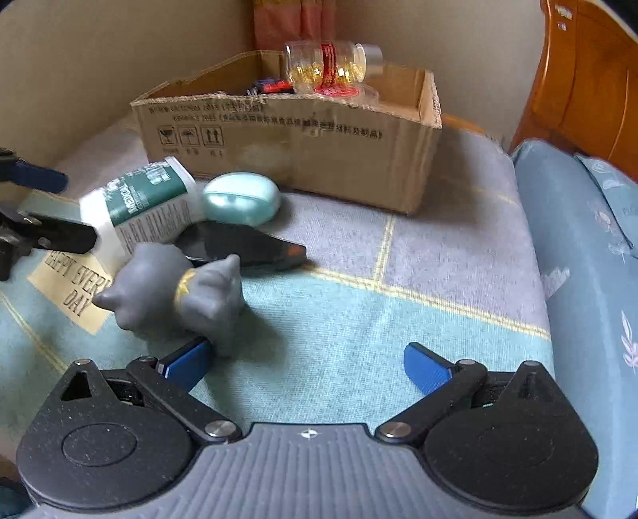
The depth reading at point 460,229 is 21.7 cm.
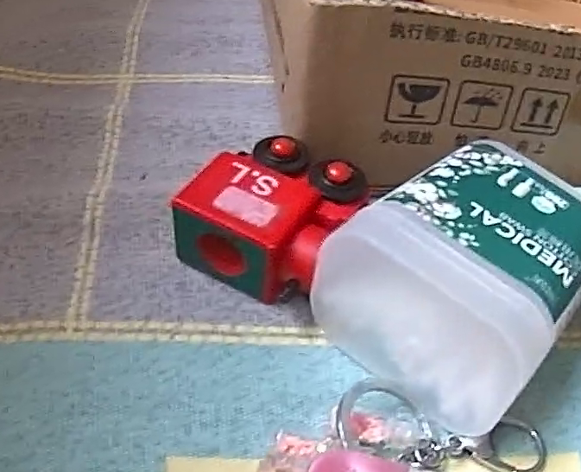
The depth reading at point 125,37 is 32.0 cm.
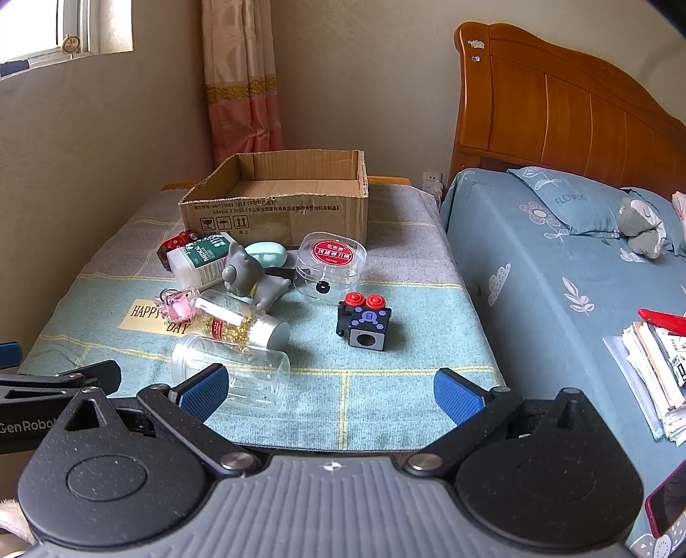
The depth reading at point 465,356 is 29.2 cm.
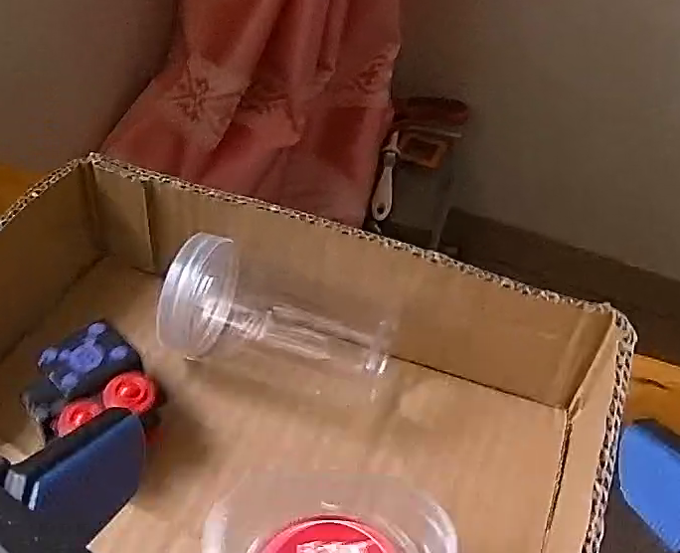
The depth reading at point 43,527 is 7.7 cm.
